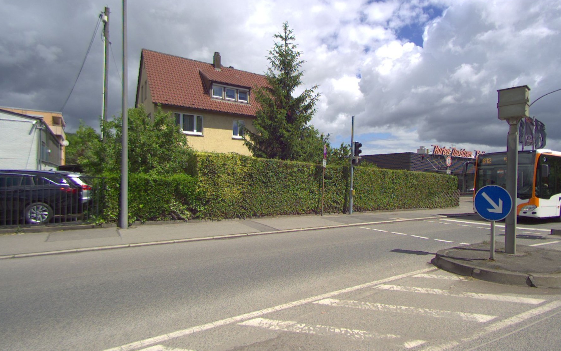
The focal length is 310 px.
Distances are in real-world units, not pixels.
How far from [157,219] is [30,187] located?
3442 millimetres

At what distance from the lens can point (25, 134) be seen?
24.2 metres

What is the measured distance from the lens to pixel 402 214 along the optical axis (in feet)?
44.6

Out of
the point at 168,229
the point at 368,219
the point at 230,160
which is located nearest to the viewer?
the point at 168,229

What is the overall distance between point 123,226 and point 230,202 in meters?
3.41

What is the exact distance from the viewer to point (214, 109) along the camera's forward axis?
23775 millimetres

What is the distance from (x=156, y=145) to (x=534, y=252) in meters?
9.60

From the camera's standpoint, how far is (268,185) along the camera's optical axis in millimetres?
11773

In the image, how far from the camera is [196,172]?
33.5 feet

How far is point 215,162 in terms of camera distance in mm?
10482

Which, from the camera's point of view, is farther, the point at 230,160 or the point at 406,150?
the point at 406,150

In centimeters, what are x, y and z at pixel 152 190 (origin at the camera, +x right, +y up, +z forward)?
(-387, -44, 951)

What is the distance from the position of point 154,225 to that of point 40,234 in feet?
8.60

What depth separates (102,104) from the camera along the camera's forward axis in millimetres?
10084

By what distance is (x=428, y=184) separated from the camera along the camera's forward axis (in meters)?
17.7

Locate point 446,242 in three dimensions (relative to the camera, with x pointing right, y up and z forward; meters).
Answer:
(4.10, -1.59, 7.62)

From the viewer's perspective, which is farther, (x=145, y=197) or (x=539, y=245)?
(x=145, y=197)

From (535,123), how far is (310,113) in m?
28.1

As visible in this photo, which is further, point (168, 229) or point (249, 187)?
point (249, 187)

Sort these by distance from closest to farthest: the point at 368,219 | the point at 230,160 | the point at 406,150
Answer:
the point at 230,160, the point at 368,219, the point at 406,150

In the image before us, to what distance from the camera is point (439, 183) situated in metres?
18.4

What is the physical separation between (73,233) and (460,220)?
42.5 feet

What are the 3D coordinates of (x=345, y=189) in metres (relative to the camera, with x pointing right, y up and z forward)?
(2.96, -0.61, 14.12)
